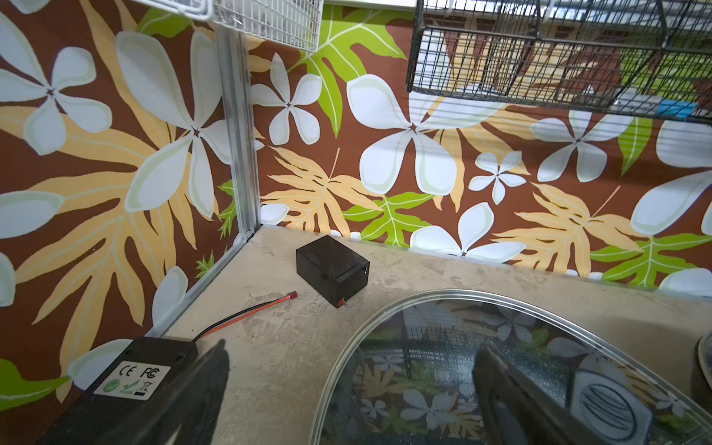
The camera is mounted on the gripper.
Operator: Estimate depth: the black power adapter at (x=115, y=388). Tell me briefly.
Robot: Roughly 22.8 centimetres.
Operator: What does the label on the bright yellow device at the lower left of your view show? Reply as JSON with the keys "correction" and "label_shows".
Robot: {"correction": "The device at the lower left is black, not bright yellow.", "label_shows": "A white label with CE and FC marks, a green tick and a crossed-out bin symbol"}
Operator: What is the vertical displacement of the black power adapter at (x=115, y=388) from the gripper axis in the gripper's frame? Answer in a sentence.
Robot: The black power adapter at (x=115, y=388) is 14.5 centimetres down.
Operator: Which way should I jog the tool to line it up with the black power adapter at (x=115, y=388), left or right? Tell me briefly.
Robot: From what I can see, left.
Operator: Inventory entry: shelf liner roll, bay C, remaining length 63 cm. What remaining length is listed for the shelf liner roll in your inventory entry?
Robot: 63 cm
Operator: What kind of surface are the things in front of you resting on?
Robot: They are on a beige countertop against walls with a floral and leaf pattern.
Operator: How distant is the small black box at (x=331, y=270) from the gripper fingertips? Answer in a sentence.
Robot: It measures 27.1 centimetres.
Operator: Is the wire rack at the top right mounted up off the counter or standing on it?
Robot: Up off the counter
